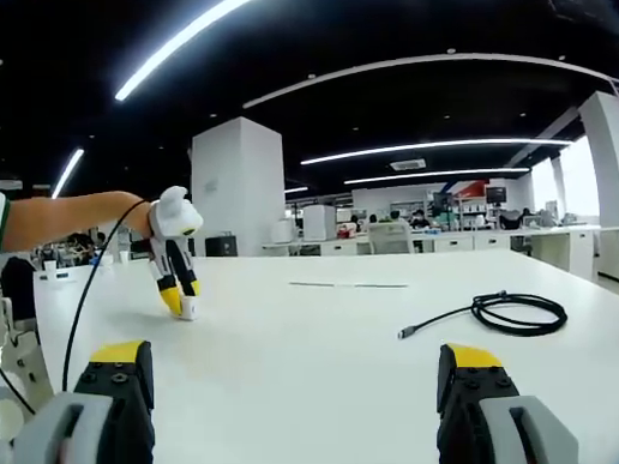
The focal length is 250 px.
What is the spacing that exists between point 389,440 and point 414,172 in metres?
5.75

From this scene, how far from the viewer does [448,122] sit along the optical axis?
3737 mm

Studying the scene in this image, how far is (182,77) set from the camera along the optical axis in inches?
89.31

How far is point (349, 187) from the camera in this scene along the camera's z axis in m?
5.42

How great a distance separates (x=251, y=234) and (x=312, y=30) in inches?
102.74

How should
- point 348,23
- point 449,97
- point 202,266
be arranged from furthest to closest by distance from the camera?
1. point 449,97
2. point 348,23
3. point 202,266

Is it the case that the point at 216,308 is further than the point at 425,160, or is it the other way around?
the point at 425,160

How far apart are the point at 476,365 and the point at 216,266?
1.17 m

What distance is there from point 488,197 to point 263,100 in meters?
4.67

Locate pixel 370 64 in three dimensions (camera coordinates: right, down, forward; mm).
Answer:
(726, -1937, 2401)

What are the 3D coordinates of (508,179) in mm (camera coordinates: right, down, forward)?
(5092, -1370, 4900)

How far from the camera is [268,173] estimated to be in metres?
3.78

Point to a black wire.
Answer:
(82, 300)

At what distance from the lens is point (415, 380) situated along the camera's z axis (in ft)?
0.61

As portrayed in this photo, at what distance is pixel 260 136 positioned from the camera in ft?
12.10

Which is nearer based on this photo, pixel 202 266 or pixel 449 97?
pixel 202 266

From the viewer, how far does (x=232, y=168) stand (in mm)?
3355

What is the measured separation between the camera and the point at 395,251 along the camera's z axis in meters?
2.14
